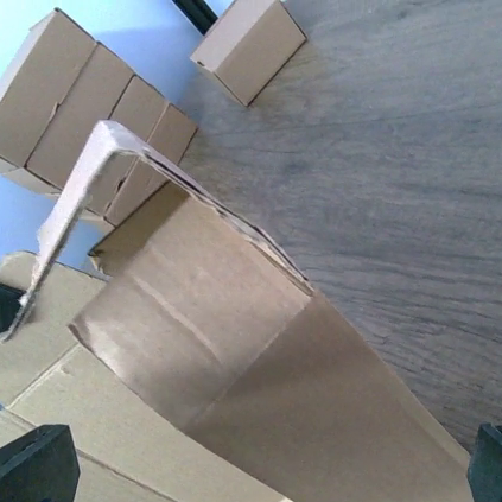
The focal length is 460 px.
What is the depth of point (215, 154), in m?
0.58
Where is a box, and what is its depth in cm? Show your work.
Position in the image: (211, 325)
Edges: (213, 450), (328, 302)
Size in pixels = sqrt((328 - 213)**2 + (450 - 302)**2) = 187 px
Physical size ~ 5.1 cm
Distance from the camera = focal length * physical size / size in pixels = 460 * 5.1 / 187 = 12.5 cm
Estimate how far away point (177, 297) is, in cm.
12.5
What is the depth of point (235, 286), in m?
0.12
